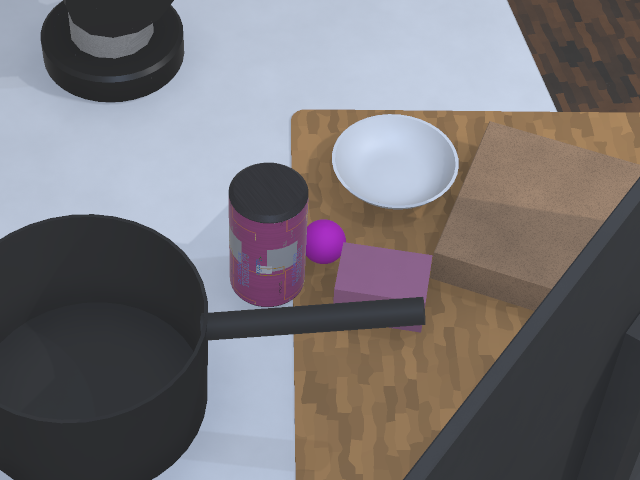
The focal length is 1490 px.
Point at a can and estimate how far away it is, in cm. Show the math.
Location: (267, 233)
Endpoints: (229, 234), (306, 234)
Size in the image = 306 - 229 = 77 px
Real size ≈ 6.4 cm
Depth = focal length * real size / size in the image = 1490 * 6.4 / 77 = 123.8 cm
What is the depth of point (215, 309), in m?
1.296
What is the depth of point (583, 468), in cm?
107.2
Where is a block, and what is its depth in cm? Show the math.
Location: (381, 275)
Endpoints: (338, 272), (427, 285)
Size in the image = sqrt((427 - 338)^2 + (285 - 272)^2) = 90 px
Real size ≈ 7.7 cm
Depth = focal length * real size / size in the image = 1490 * 7.7 / 90 = 127.5 cm
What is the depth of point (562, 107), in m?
2.797
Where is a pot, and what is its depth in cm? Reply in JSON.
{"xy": [120, 345], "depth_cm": 126.3}
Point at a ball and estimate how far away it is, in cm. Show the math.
Location: (324, 241)
Endpoints: (326, 220), (326, 263)
Size in the image = 263 - 220 = 43 px
Real size ≈ 3.8 cm
Depth = focal length * real size / size in the image = 1490 * 3.8 / 43 = 131.7 cm
